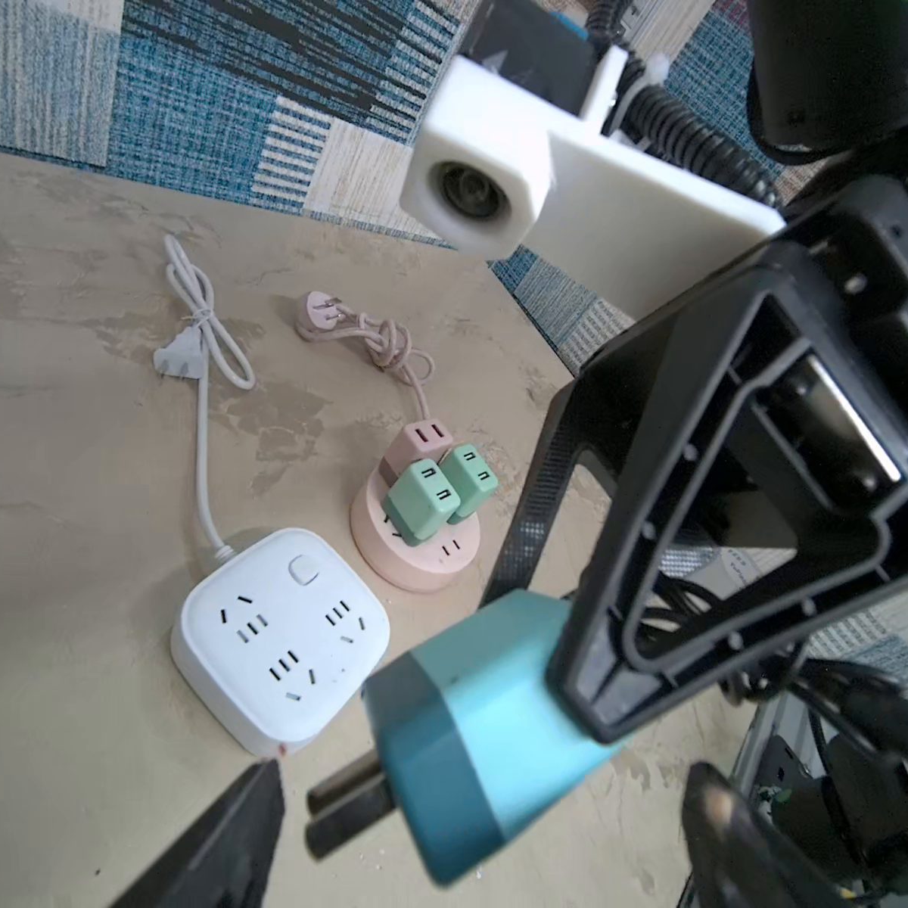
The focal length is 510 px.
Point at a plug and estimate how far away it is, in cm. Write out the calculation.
Pixel: (477, 723)
Endpoints: (309, 849), (548, 685)
Size in pixels = √((548 − 309)² + (849 − 685)²) = 290 px
Real size ≈ 4.8 cm
Distance = focal length × real size ÷ size in pixels = 510 × 4.8 ÷ 290 = 8.4 cm
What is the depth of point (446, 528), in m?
0.40
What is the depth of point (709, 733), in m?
0.47
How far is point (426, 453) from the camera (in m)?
0.37
